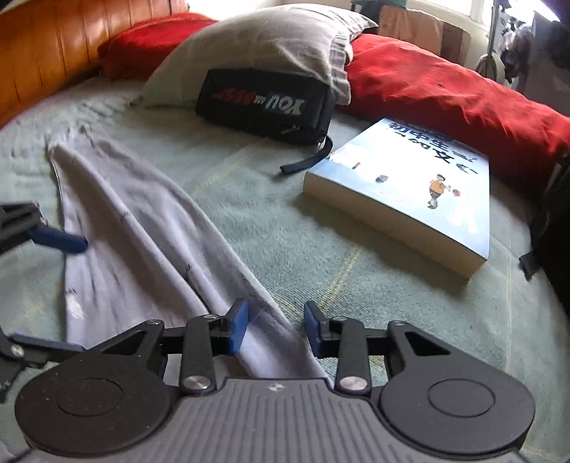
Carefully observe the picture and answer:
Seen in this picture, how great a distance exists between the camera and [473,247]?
17.7 centimetres

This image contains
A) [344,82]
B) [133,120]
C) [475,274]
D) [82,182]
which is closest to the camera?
[475,274]

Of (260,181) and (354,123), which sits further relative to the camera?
(354,123)

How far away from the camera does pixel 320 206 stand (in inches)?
9.44

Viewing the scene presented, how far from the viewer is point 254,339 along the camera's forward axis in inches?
5.74

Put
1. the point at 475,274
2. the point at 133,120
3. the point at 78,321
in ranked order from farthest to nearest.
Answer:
1. the point at 133,120
2. the point at 475,274
3. the point at 78,321

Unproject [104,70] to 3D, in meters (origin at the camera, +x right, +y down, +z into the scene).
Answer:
(-0.638, -0.646, 0.664)

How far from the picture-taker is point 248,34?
351 mm

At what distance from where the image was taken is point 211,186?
0.252 m

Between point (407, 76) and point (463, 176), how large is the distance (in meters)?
0.297

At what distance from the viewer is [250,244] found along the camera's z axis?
0.203m

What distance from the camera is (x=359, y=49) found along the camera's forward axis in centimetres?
46.9

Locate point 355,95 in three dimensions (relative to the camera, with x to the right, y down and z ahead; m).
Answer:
(0.137, -0.263, 0.399)

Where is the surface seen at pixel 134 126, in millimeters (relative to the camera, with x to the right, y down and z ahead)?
(-240, -200, 367)

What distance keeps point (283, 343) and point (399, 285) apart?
0.098 m

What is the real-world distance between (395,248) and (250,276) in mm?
121

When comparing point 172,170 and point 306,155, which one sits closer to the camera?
point 172,170

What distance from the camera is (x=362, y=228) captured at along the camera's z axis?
0.727 feet

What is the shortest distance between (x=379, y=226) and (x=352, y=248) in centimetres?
3.7

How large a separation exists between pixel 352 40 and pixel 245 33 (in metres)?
0.312

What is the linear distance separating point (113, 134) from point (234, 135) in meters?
0.215

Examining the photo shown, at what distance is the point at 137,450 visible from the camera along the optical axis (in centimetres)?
3.2

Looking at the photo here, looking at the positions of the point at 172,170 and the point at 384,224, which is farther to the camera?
the point at 172,170
